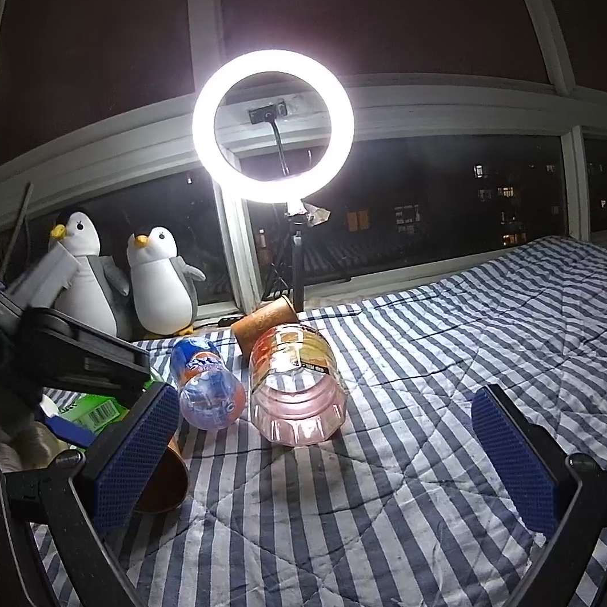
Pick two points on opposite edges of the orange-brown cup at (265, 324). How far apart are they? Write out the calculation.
Real size ≈ 8.5 cm
Edge pixels: (237, 342), (293, 309)
Size in pixels = √((293 - 237)² + (342 - 309)²) = 65 px
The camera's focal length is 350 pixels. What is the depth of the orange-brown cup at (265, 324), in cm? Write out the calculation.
Distance = focal length × real size / size in pixels = 350 × 8.5 / 65 = 45.8 cm
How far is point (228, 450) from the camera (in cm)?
28.3
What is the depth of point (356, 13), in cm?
61.1
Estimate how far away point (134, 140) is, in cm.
57.4
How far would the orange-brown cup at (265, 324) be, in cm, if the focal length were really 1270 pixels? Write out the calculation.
Distance = focal length × real size / size in pixels = 1270 × 8.5 / 65 = 166.1 cm
